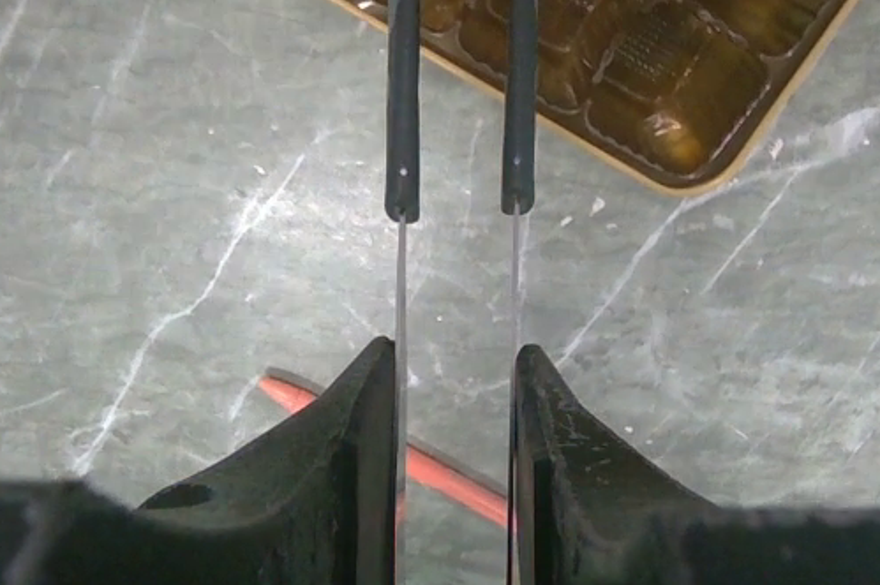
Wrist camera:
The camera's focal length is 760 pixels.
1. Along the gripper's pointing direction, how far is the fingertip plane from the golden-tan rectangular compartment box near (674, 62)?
12.1 centimetres
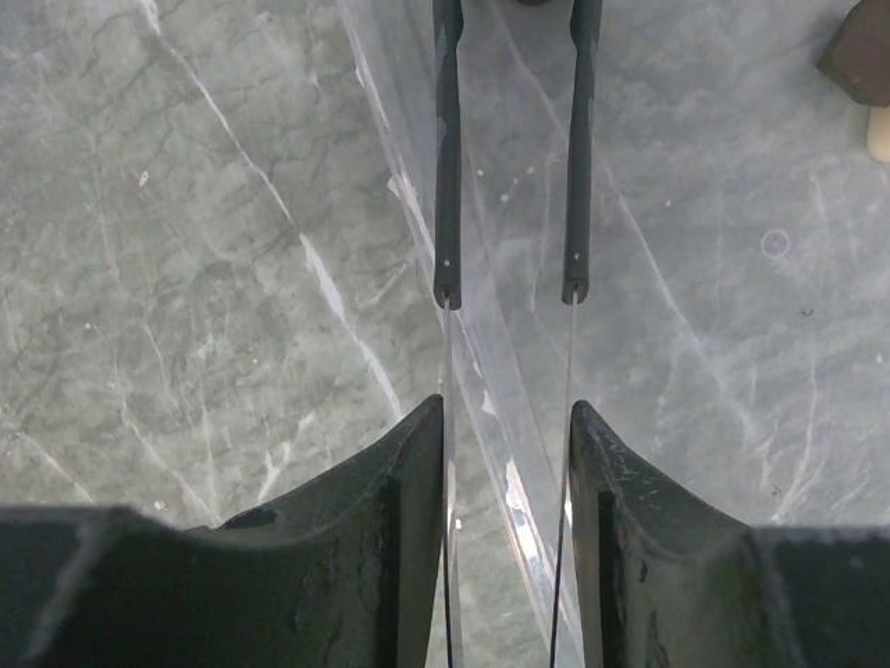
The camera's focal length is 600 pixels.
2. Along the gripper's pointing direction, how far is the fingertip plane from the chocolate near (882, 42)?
11.3 centimetres
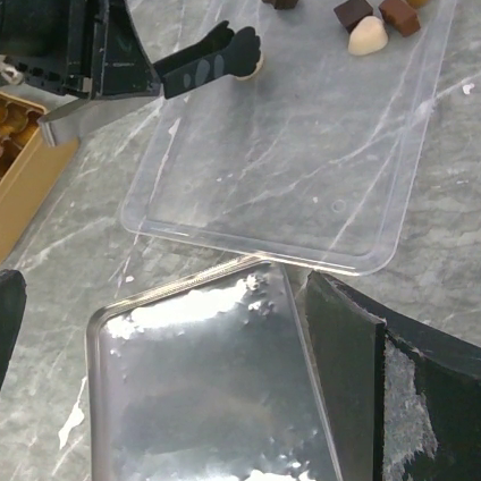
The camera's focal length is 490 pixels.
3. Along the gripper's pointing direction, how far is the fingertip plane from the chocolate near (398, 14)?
31.5 centimetres
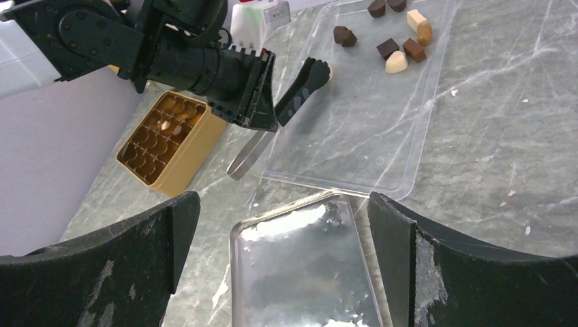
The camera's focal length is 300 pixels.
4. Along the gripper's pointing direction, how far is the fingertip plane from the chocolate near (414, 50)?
31.2 centimetres
